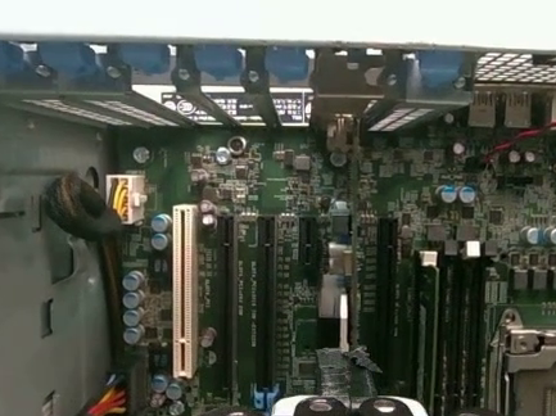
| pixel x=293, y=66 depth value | 14.0 cm |
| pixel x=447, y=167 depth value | 25.6 cm |
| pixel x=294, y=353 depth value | 26.5 cm |
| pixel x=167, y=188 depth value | 26.3 cm |
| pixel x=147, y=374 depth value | 26.4 cm |
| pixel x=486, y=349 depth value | 25.9 cm |
